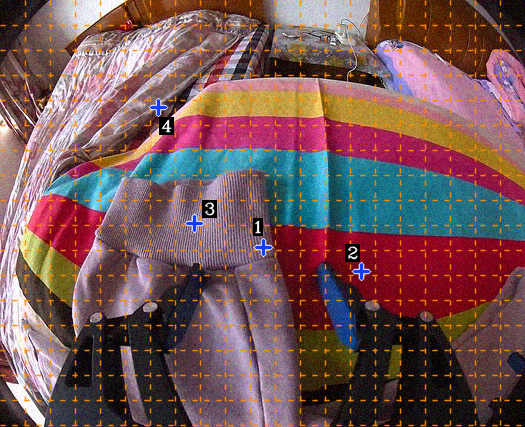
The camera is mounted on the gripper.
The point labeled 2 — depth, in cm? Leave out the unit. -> 12.3
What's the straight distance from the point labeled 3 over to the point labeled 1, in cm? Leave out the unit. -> 5.1
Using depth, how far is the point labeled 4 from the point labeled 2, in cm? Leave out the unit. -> 60.9
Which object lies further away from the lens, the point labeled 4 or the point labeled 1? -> point labeled 4
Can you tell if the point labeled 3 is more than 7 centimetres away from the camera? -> Yes.
